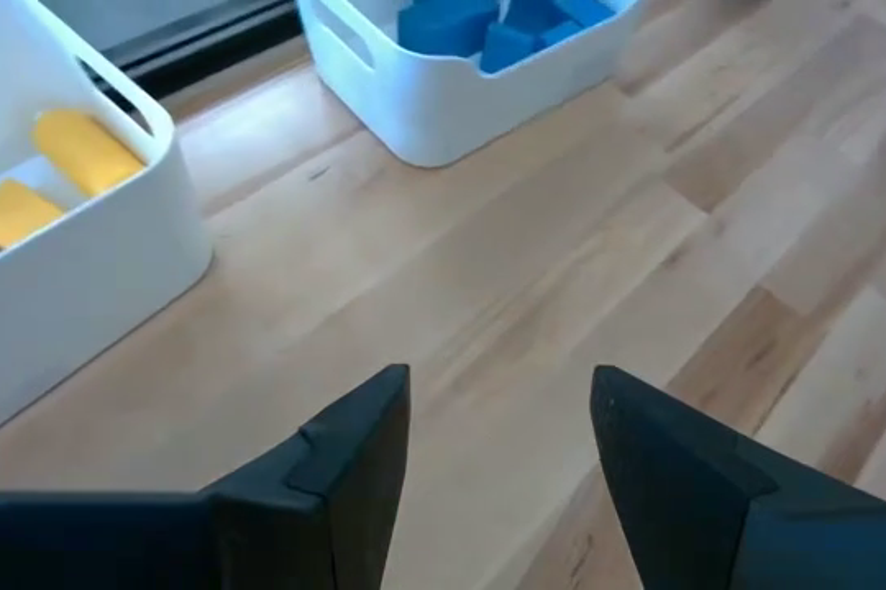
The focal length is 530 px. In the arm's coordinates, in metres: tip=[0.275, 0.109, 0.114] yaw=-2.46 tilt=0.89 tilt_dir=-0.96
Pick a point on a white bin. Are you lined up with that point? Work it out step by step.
White bin: pixel (437, 107)
Spot straight below the gripper: (459, 507)
Error right in the image ≈ -0.016 m
Error up in the image ≈ 0.182 m
Image right, in the arm's axes = (cos(yaw), sin(yaw)) = (cos(-2.46), sin(-2.46)) = (-0.777, -0.630)
Image up, in the arm's axes = (-sin(yaw), cos(yaw)) = (0.630, -0.777)
Move = error right × image right + error up × image up = -0.016 × (-0.777, -0.630) + 0.182 × (0.630, -0.777) = (0.127, -0.131) m
Target = tip + move = (0.275, 0.109) + (0.127, -0.131) = (0.402, -0.022) m
Length of the move = √(0.127² + (-0.131)²) = 0.182 m
Lined up (within 0.02 m)? 0.182 ≥ 0.02, so no
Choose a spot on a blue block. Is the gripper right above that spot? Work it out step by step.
Blue block: pixel (442, 25)
Spot straight below the gripper: (459, 507)
Error right in the image ≈ -0.015 m
Error up in the image ≈ 0.274 m
Image right, in the arm's axes = (cos(yaw), sin(yaw)) = (cos(-2.46), sin(-2.46)) = (-0.777, -0.630)
Image up, in the arm's axes = (-sin(yaw), cos(yaw)) = (0.630, -0.777)
Move = error right × image right + error up × image up = -0.015 × (-0.777, -0.630) + 0.274 × (0.630, -0.777) = (0.184, -0.203) m
Target = tip + move = (0.275, 0.109) + (0.184, -0.203) = (0.459, -0.094) m
Length of the move = √(0.184² + (-0.203)²) = 0.274 m
Lined up (within 0.02 m)? 0.274 ≥ 0.02, so no
